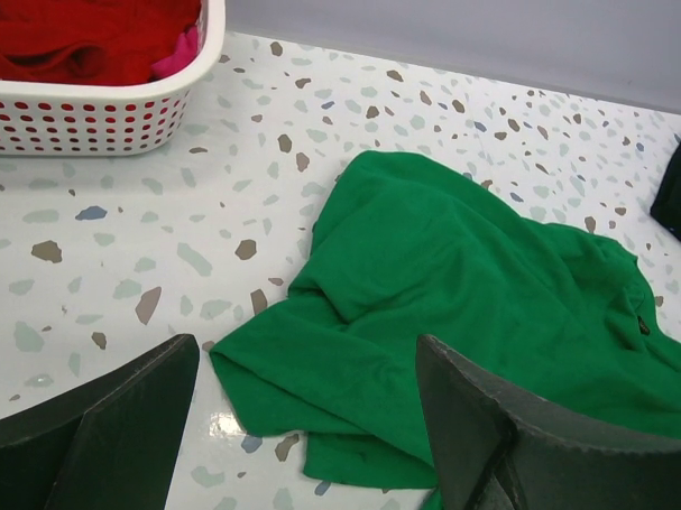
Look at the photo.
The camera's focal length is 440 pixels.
Left or right of the claw is the green cloth @ (x=420, y=252)?
Answer: right
How far is the white basket @ (x=11, y=118) in front of your fingers, counting only the gripper's forward direction?
Answer: approximately 15.9 centimeters
How far does the TCP still need to travel forward to reach the level of the green cloth @ (x=420, y=252)?
Answer: approximately 14.4 centimeters
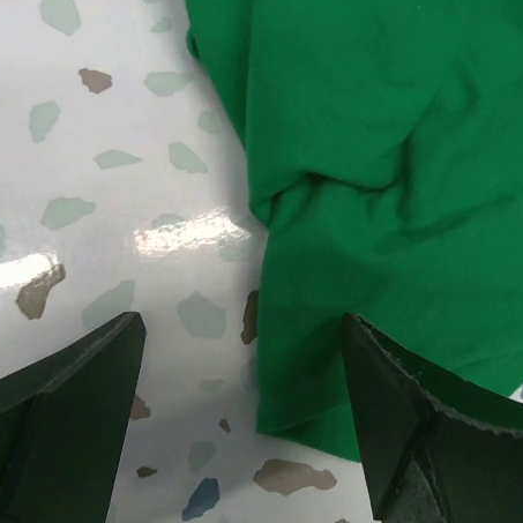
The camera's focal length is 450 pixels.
Left or right of the claw is the green cloth @ (x=428, y=118)?
Answer: right
How far is the green cloth @ (x=428, y=118) in front of your fingers, counting only the gripper's forward direction?
Answer: approximately 6.1 centimeters
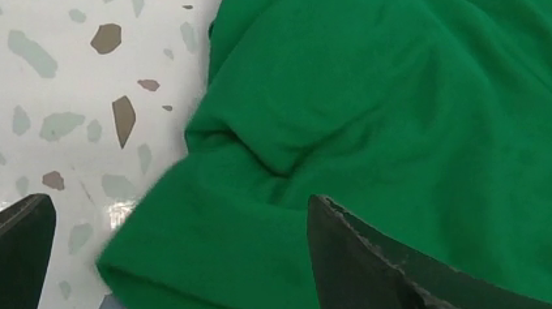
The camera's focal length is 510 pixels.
Left or right of the claw is the green cloth @ (x=420, y=89)?
Answer: right
How far is the green cloth @ (x=420, y=89) in front of your fingers, counting only the gripper's forward direction?
Answer: approximately 12.4 centimeters
